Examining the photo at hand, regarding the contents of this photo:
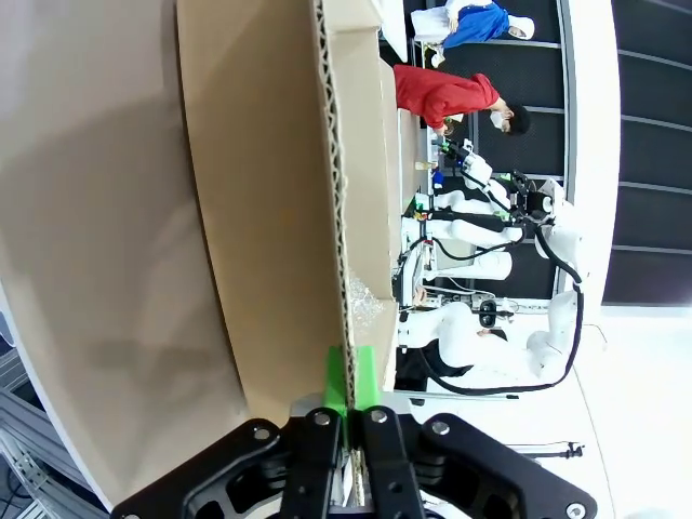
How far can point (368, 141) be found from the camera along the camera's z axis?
0.455m

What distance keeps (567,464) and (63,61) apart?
12.442ft

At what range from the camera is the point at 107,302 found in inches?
7.35

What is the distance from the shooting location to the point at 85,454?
6.31 inches

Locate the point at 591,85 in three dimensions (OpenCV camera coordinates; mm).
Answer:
(3033, -2206, 3781)

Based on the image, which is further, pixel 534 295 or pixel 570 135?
pixel 534 295

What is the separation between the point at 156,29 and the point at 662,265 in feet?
20.615

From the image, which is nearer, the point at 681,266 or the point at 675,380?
the point at 675,380

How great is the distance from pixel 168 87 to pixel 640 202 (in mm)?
5746

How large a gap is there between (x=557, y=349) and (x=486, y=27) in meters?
2.398

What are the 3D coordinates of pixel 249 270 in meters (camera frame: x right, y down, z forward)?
(-0.058, 0.003, 0.233)

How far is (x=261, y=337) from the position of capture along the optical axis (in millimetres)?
254

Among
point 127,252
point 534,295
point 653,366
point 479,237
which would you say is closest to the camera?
point 127,252

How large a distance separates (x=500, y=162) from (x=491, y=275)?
1.471m

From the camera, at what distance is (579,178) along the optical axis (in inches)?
168.31

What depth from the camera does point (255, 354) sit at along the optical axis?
267mm

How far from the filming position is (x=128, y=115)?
190 millimetres

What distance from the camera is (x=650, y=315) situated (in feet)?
14.929

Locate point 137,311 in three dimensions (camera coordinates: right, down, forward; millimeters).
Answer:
(-123, 28, 210)

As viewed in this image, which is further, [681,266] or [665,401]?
[681,266]

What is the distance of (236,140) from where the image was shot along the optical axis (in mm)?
199

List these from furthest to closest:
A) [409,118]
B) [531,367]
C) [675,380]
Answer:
1. [675,380]
2. [409,118]
3. [531,367]

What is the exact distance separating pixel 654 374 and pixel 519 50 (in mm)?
4290
